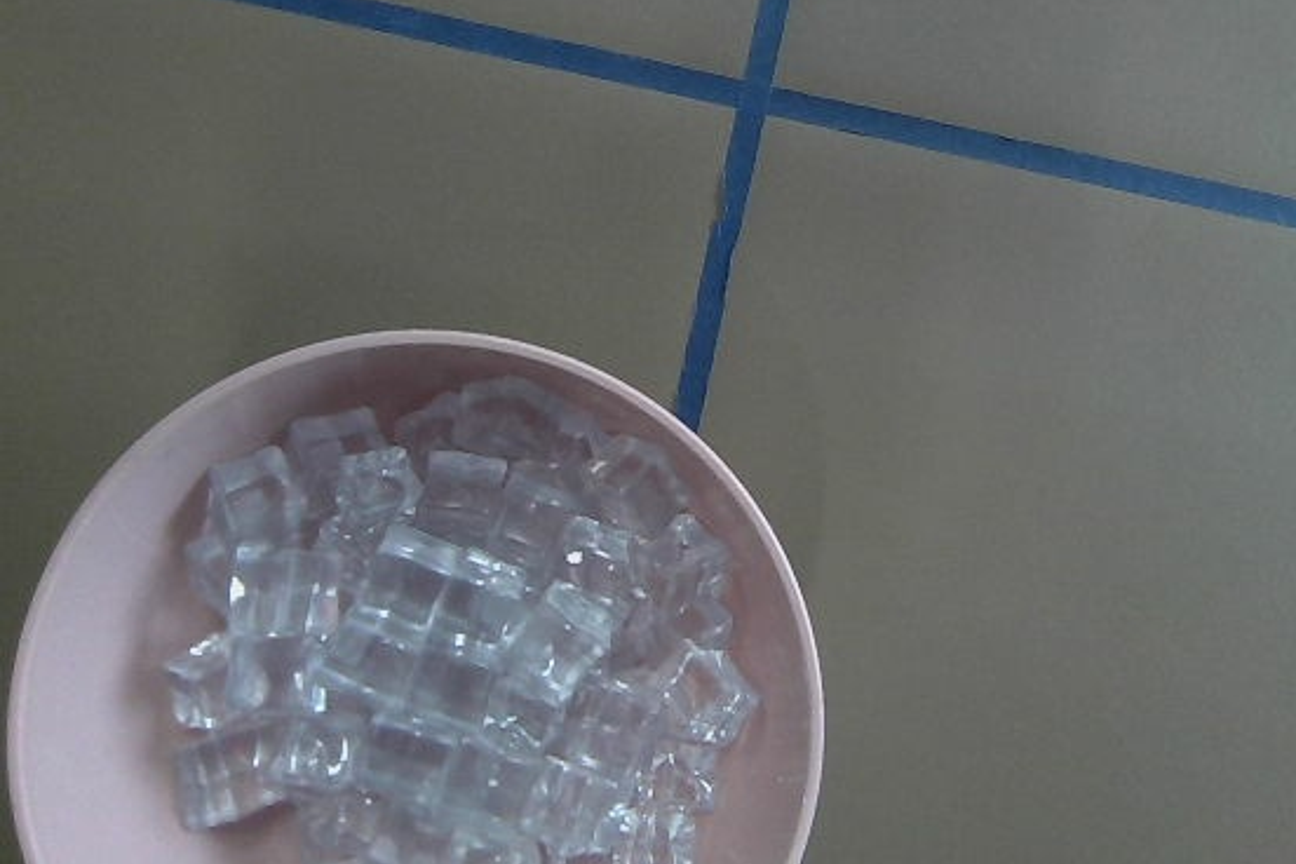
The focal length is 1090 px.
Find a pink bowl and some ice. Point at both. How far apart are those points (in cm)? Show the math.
Pink bowl: pixel (118, 606), depth ≈ 29.4 cm
Ice: pixel (196, 672), depth ≈ 31.2 cm
Offset across the image ≈ 2.7 cm
Depth offset = 31.2 − 29.4 = 1.8 cm
Straight-line distance = √(offset across the image² + depth offset²) = √(2.7² + 1.8²) = 3.2 cm
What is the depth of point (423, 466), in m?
0.32
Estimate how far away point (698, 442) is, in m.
0.28
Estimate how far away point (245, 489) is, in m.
0.31
